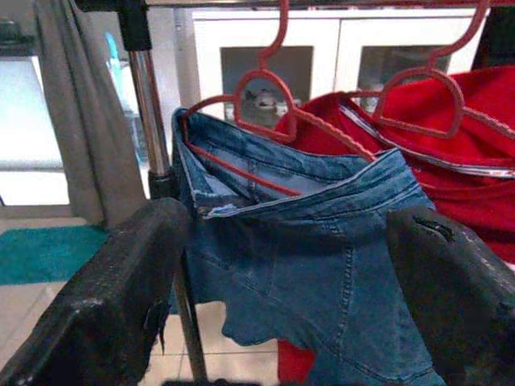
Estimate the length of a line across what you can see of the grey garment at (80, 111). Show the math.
Actual size: about 23.4 cm
Endpoints: (52, 118), (119, 102)
Size in pixels = sqrt((119 - 52)^2 + (118 - 102)^2) = 69 px
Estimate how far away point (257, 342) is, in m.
0.48
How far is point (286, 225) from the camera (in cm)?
31.2
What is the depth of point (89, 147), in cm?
116.3
